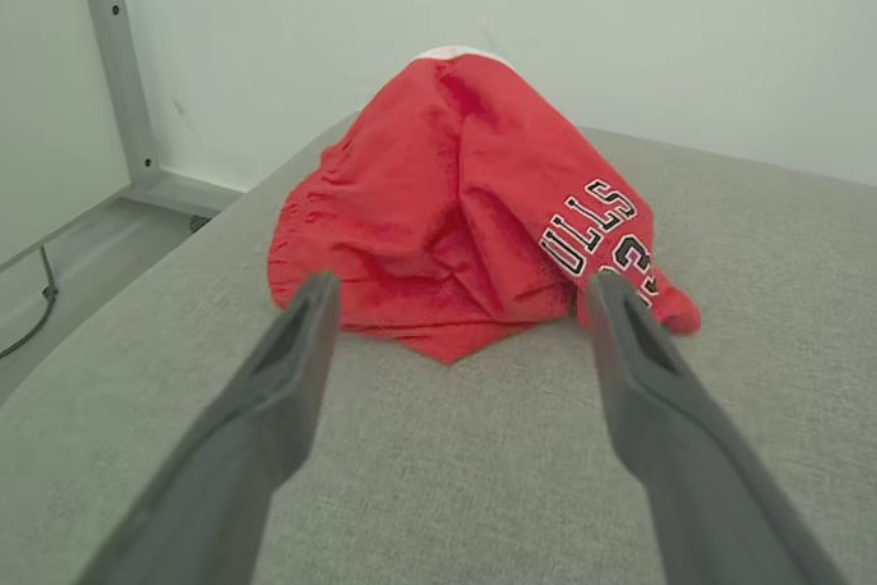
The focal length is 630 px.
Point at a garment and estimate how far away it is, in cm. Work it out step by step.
Position in the image: (464, 207)
Edge pixels: (409, 346), (594, 150)
Apparent size = √((594 - 409)² + (346 - 150)²) = 270 px
Real size ≈ 12.8 cm
Depth = focal length × real size / apparent size = 630 × 12.8 / 270 = 29.9 cm
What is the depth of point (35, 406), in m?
0.292
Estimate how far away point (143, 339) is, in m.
0.318
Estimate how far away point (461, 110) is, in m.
0.316
